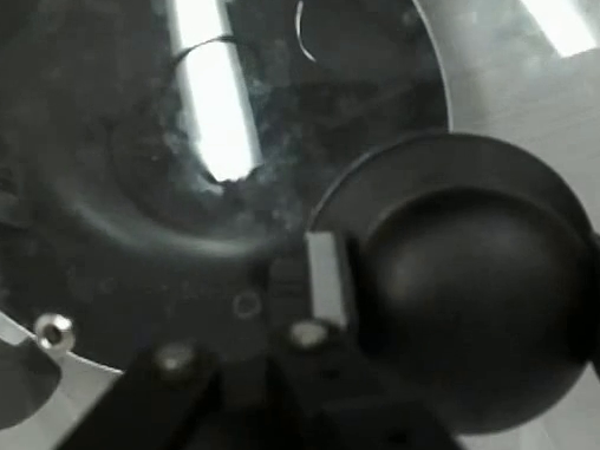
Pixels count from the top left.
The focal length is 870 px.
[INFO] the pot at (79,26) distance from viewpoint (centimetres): 20.4
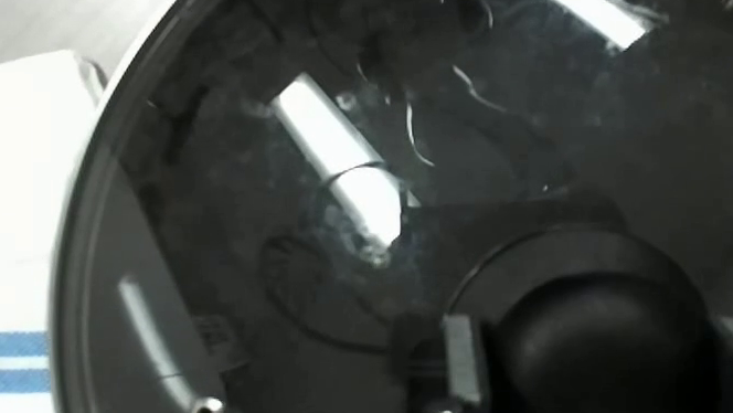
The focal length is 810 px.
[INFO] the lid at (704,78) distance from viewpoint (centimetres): 20.0
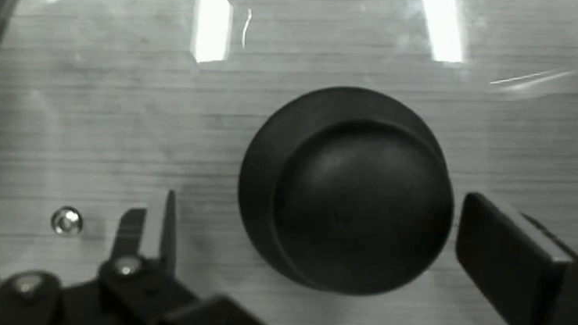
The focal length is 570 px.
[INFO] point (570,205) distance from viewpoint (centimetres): 21.9
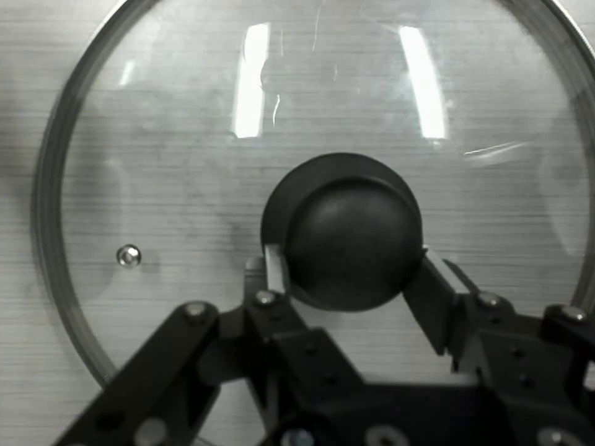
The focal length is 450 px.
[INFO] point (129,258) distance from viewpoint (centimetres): 20.5
